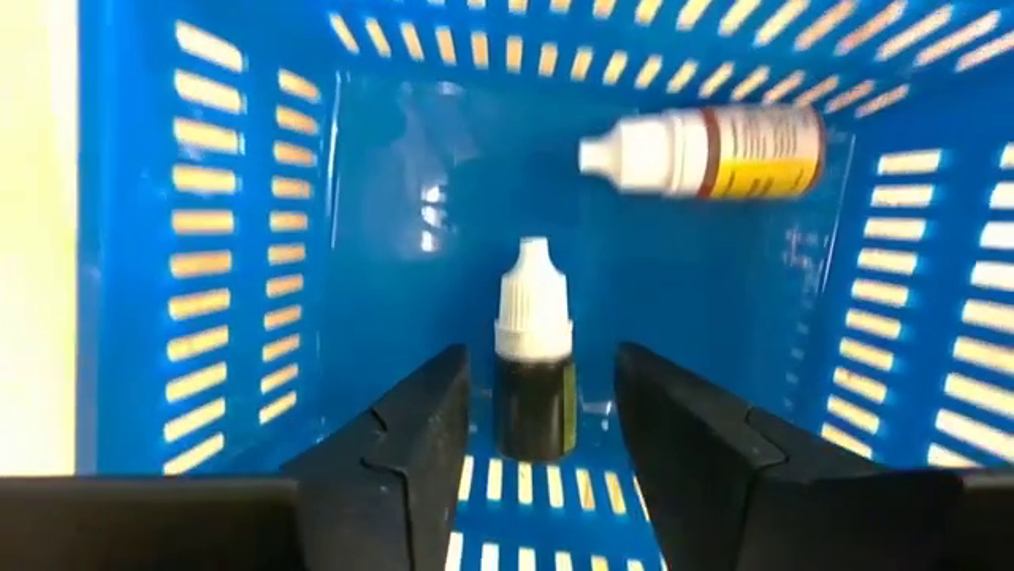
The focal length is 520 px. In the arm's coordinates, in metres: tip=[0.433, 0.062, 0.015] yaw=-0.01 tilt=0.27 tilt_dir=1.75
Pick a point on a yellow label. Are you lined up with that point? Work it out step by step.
Yellow label: at (715, 154)
Where the gripper would land: (554, 372)
Offset right in the image ≈ 0.033 m
Offset up in the image ≈ 0.045 m
Image right, in the arm's axes = (cos(yaw), sin(yaw)) = (cos(-0.01), sin(-0.01)) = (1.000, -0.010)
Image up, in the arm's axes = (-sin(yaw), cos(yaw)) = (0.010, 1.000)
Move = offset right · image right + offset up · image up = 0.033 · (1.000, -0.010) + 0.045 · (0.010, 1.000) = (0.033, 0.045) m
Target = tip + move = (0.433, 0.062) + (0.033, 0.045) = (0.466, 0.107) m
Distance to move = √(0.033² + 0.045²) = 0.056 m
Lined up (within 0.02 m)? 0.056 ≥ 0.02, so no
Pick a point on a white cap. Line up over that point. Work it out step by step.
White cap: at (534, 308)
Where the gripper would land: (554, 372)
Offset right in the image ≈ -0.004 m
Offset up in the image ≈ 0.014 m
Image right, in the arm's axes = (cos(yaw), sin(yaw)) = (cos(-0.01), sin(-0.01)) = (1.000, -0.010)
Image up, in the arm's axes = (-sin(yaw), cos(yaw)) = (0.010, 1.000)
Move = offset right · image right + offset up · image up = -0.004 · (1.000, -0.010) + 0.014 · (0.010, 1.000) = (-0.004, 0.014) m
Target = tip + move = (0.433, 0.062) + (-0.004, 0.014) = (0.429, 0.076) m
Distance to move = √((-0.004)² + 0.014²) = 0.015 m
Lined up already (within 0.02 m)? 0.015 < 0.02, so yes
